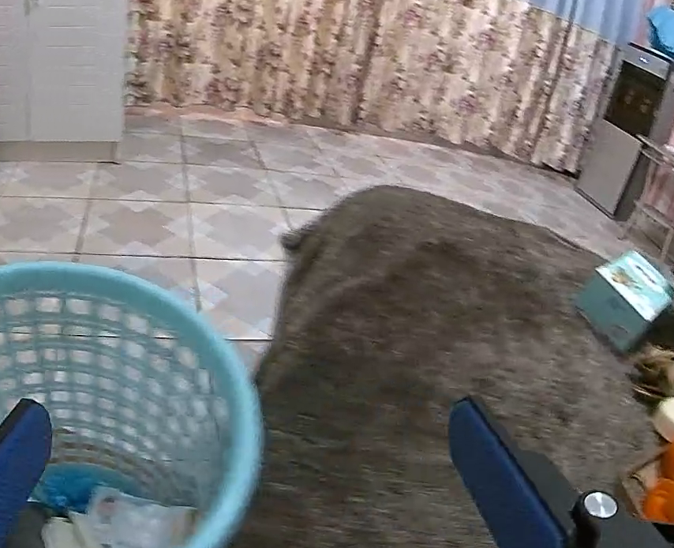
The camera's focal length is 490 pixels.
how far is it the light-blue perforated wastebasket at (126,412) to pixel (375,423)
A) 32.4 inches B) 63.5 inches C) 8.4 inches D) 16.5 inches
C) 8.4 inches

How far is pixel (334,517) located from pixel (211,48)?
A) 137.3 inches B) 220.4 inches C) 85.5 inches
C) 85.5 inches

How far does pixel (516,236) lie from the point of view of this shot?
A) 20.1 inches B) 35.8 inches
A) 20.1 inches

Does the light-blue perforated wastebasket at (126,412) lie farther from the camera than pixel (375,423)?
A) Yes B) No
A) Yes

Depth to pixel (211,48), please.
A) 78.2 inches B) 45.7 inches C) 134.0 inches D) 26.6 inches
A) 78.2 inches

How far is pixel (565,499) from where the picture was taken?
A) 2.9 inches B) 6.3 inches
A) 2.9 inches

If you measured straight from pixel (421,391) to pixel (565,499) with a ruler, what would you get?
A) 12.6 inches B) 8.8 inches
B) 8.8 inches

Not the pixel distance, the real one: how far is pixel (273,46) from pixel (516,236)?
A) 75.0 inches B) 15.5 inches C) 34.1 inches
A) 75.0 inches

